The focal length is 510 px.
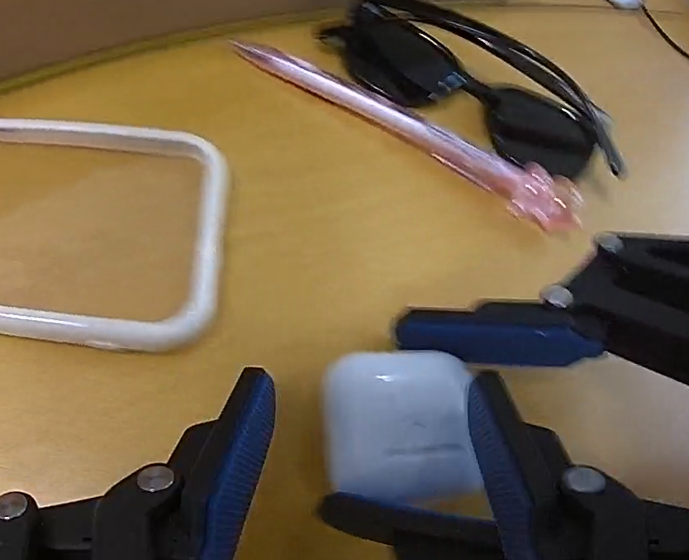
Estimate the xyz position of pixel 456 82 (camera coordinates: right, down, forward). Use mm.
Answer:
(51, -90, 215)

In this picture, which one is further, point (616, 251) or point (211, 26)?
point (211, 26)

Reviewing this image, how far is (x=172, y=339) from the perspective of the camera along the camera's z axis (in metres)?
0.136

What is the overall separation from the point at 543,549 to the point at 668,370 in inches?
2.88

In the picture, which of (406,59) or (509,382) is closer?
(509,382)

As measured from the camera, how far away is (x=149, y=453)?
4.87 inches

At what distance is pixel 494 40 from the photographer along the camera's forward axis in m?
0.197

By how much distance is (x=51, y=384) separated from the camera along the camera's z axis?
124 millimetres

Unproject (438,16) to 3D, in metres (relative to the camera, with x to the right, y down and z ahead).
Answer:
(0.040, -0.115, 0.198)

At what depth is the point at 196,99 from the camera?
18.1 centimetres

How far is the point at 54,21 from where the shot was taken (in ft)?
0.470

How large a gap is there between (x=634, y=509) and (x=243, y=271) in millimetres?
124

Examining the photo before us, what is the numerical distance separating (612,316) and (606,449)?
2.62 inches

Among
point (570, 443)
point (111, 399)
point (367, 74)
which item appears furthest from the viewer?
point (367, 74)

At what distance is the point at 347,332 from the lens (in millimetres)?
155

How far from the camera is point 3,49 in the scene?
0.140m

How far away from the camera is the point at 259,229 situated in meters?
0.163

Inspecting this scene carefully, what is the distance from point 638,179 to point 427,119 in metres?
0.124

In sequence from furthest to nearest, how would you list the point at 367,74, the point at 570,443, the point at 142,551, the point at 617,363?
1. the point at 367,74
2. the point at 617,363
3. the point at 570,443
4. the point at 142,551

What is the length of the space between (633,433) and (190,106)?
0.208 metres

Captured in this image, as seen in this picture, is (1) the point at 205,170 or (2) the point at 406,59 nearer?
(1) the point at 205,170

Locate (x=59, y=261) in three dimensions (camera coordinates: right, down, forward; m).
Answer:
(-0.089, -0.004, 0.140)

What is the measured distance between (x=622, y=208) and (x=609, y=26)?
0.205 metres
